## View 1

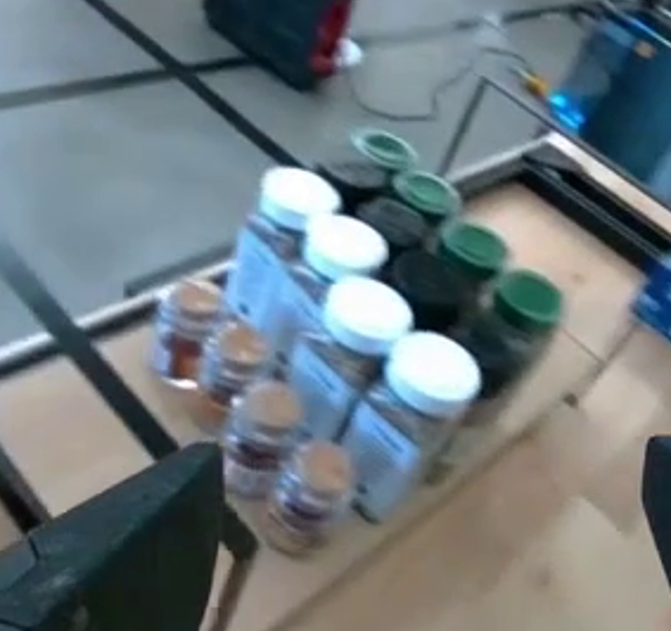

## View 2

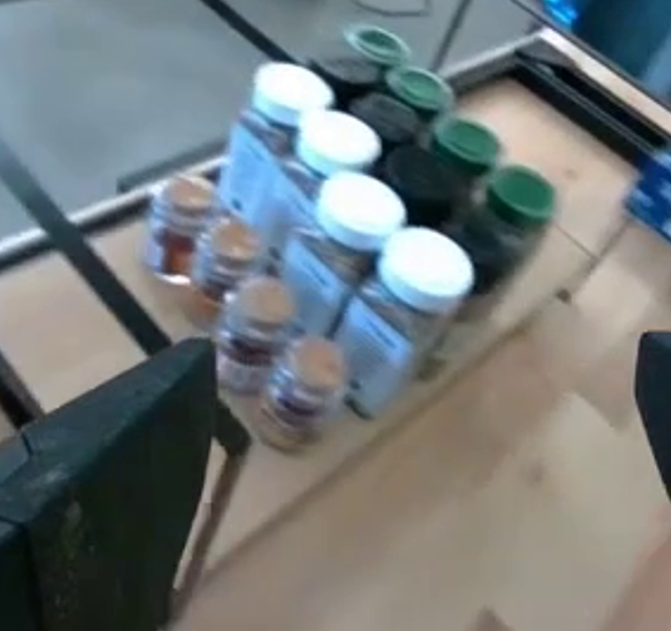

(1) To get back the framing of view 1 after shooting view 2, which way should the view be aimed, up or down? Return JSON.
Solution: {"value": "up"}
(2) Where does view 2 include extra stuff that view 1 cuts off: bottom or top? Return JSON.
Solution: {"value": "bottom"}
